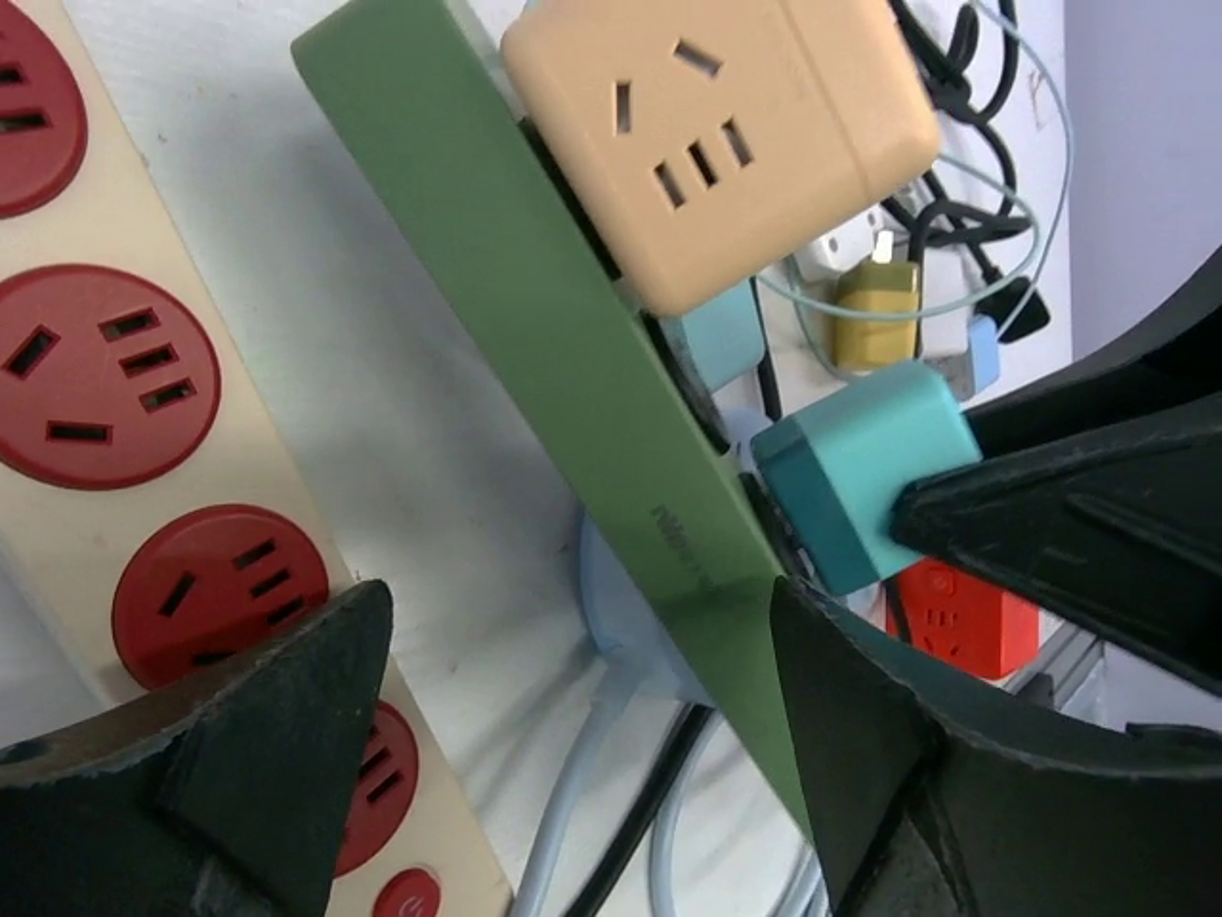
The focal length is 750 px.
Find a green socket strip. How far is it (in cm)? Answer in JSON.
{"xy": [392, 67], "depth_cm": 12.8}
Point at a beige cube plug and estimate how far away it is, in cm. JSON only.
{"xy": [718, 132], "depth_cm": 11.9}
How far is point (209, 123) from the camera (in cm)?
15.8
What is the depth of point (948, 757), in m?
0.072
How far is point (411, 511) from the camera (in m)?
0.194
